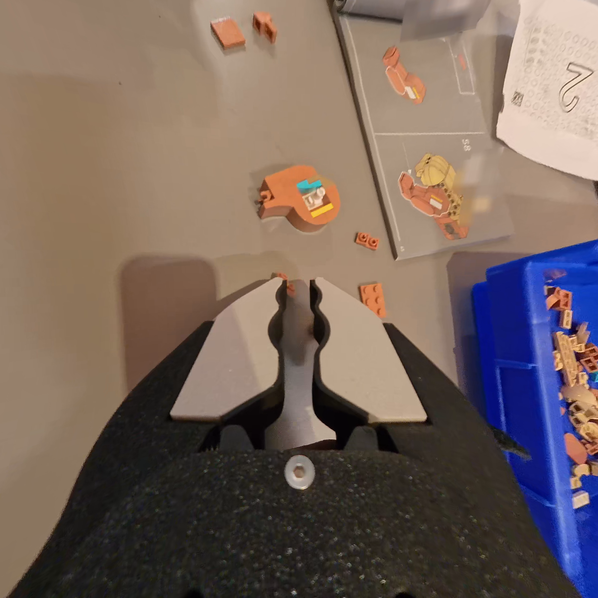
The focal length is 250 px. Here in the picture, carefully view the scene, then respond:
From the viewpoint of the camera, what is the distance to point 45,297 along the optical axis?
12.4 centimetres

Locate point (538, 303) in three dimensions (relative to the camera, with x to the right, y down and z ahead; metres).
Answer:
(0.143, 0.003, 0.149)

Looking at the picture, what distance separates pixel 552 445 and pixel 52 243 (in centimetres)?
29.0

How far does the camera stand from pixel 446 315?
0.194 m

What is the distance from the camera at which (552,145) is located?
0.242 m

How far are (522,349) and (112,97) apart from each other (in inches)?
11.06

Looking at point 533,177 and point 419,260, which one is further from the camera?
point 533,177

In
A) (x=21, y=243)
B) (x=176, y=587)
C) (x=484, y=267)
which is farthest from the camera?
(x=484, y=267)

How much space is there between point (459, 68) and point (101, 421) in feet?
1.202

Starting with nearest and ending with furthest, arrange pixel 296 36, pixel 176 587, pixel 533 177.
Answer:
pixel 176 587 → pixel 296 36 → pixel 533 177

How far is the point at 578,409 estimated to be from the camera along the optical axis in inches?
8.36

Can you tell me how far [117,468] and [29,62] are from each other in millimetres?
206

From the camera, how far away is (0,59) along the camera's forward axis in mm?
128

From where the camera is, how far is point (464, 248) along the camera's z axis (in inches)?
8.09

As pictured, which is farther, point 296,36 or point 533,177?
point 533,177

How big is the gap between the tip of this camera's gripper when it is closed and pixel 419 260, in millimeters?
106

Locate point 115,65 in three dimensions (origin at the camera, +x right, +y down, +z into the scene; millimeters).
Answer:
(-105, -133, 144)

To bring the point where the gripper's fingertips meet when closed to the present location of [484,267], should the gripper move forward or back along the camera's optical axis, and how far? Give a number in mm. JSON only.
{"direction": "forward", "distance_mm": 66}

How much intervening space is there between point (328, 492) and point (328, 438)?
123mm

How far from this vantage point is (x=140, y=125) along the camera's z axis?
14.5cm

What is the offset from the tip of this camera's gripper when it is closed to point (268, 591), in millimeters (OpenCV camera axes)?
(-4, 52, -107)

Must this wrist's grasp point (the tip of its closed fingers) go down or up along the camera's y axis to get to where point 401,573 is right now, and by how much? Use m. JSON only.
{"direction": "down", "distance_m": 0.052}

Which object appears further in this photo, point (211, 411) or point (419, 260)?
point (419, 260)

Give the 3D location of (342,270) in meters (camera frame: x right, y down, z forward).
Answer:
(0.030, -0.019, 0.173)

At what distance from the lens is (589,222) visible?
257 mm

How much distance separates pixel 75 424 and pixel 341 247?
0.177 meters

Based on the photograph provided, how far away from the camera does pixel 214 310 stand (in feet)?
0.481
